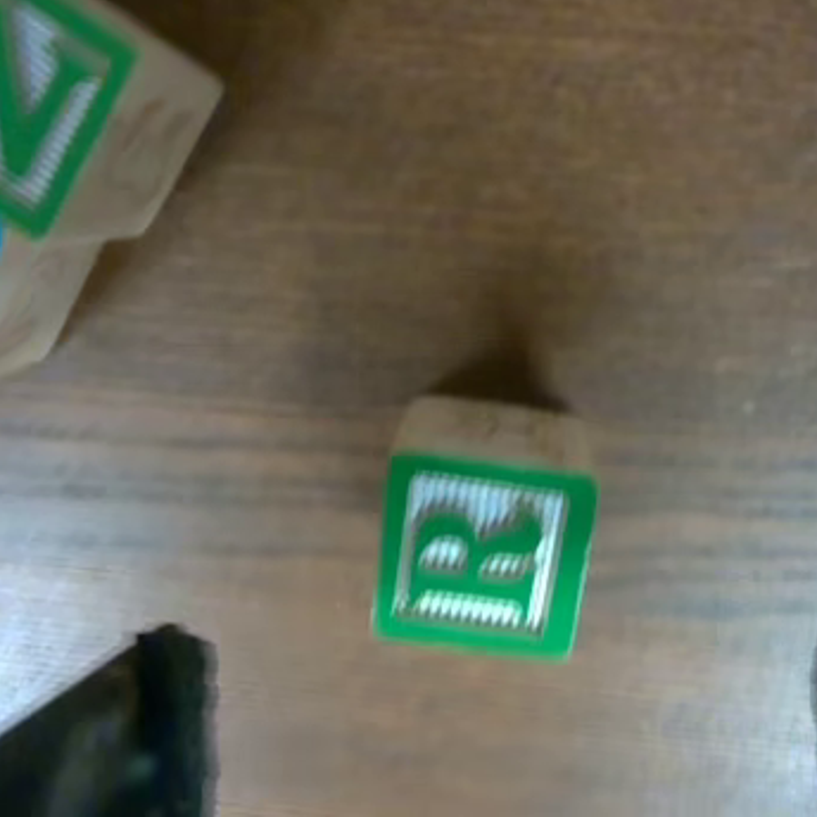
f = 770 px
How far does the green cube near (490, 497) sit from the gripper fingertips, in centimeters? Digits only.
2.4
